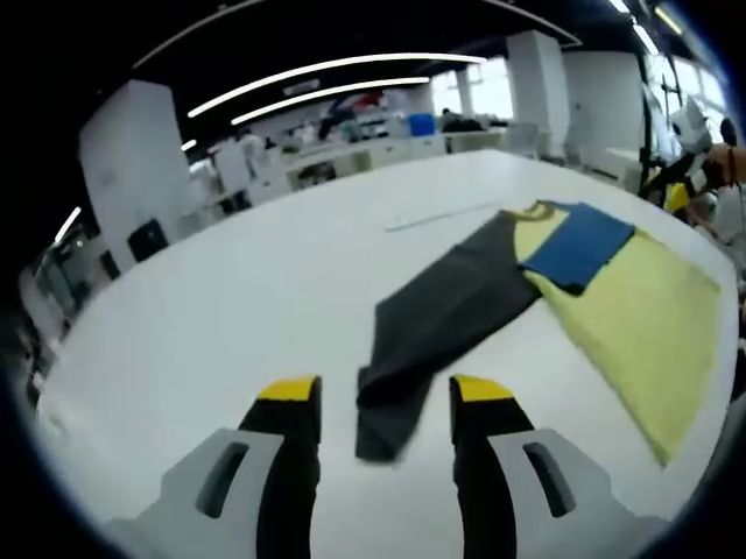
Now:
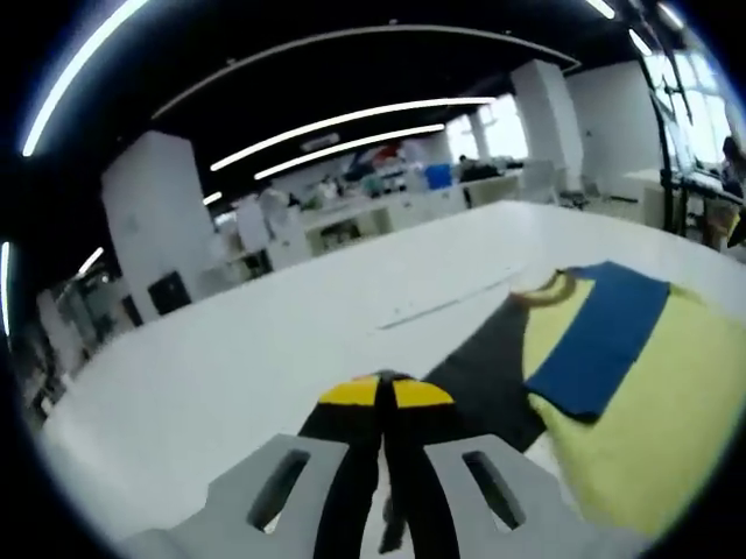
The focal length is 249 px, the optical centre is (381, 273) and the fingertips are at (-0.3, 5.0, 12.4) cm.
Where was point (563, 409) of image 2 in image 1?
[554, 281]
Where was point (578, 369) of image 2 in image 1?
[560, 260]
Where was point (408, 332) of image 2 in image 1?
[414, 233]
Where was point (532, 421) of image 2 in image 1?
[529, 288]
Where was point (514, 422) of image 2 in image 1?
[516, 287]
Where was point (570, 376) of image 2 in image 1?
[556, 264]
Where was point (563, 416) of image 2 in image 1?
[555, 286]
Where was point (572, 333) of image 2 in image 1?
[554, 240]
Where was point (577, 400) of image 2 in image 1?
[565, 276]
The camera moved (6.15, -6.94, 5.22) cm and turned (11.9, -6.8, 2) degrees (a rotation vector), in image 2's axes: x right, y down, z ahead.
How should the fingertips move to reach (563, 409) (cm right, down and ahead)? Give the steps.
Same point in image 1: (554, 281)
Lens distortion: too large to triangulate
Estimated depth ~ 14.6 cm
Right of the camera ~ 15.6 cm
Down from the camera ~ 11.7 cm
From the fingertips = (right, down, depth) - fingertips = (15.6, 11.7, 14.6) - (-0.3, 5.0, 12.4) = (15.9, 6.7, 2.2) cm
Would the fingertips close on that exact spot? no
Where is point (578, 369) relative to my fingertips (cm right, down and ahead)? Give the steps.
Same point in image 1: (560, 260)
Lens distortion: too large to triangulate
Estimated depth ~ 17.4 cm
Right of the camera ~ 19.5 cm
Down from the camera ~ 9.6 cm
From the fingertips = (right, down, depth) - fingertips = (19.5, 9.6, 17.4) - (-0.3, 5.0, 12.4) = (19.8, 4.6, 5.0) cm
Would the fingertips close on that exact spot? no
